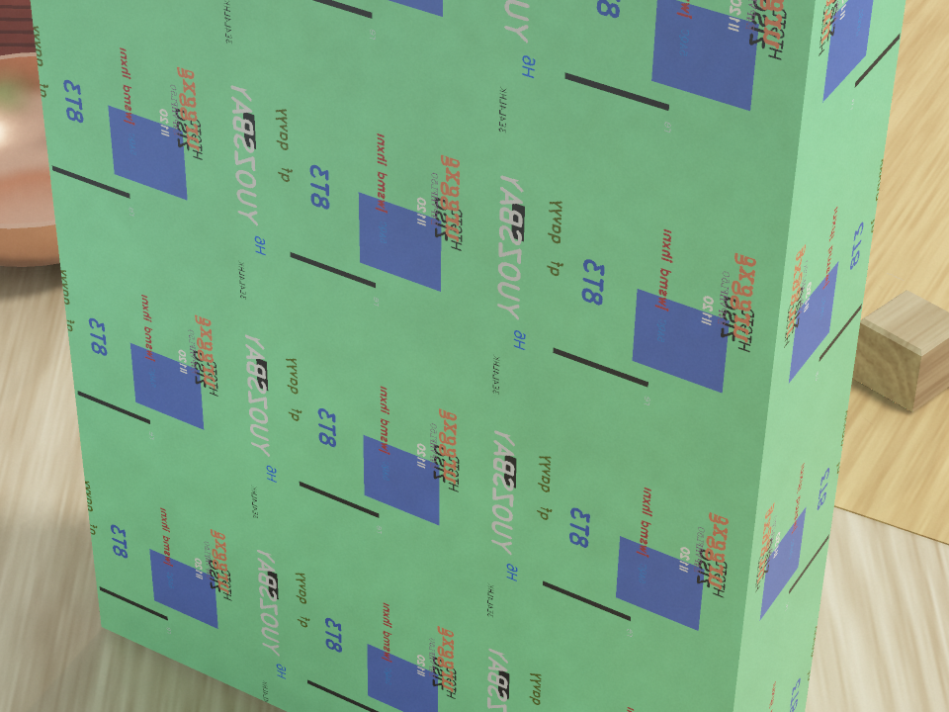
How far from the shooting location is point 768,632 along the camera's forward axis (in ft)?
1.974

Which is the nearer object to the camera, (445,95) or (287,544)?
(445,95)

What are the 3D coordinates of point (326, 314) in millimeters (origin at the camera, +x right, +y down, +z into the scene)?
(-38, -10, 597)

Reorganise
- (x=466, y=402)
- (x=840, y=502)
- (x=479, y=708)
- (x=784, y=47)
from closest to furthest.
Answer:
(x=784, y=47) < (x=466, y=402) < (x=479, y=708) < (x=840, y=502)

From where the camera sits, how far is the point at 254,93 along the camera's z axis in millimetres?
569

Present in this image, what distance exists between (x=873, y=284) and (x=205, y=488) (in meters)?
0.316

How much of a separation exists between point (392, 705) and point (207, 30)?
210 millimetres

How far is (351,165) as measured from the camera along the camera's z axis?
56.5cm

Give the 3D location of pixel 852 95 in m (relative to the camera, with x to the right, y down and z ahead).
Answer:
(0.083, -0.057, 0.516)

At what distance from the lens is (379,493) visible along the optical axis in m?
0.623

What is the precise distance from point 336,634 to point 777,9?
0.259 m

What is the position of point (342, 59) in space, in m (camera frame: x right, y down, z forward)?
(-0.031, -0.069, 0.548)

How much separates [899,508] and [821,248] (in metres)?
0.260

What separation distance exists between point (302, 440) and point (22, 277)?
0.911 feet

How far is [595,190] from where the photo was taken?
52.9 cm

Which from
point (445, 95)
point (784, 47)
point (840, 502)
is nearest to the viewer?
point (784, 47)

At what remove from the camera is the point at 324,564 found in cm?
65.1

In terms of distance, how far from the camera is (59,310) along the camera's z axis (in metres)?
0.856

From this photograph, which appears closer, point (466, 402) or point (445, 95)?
point (445, 95)

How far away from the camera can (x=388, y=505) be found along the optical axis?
2.047ft

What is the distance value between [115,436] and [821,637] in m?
0.226

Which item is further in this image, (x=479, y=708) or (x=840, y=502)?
(x=840, y=502)

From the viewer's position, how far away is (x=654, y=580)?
0.586 meters
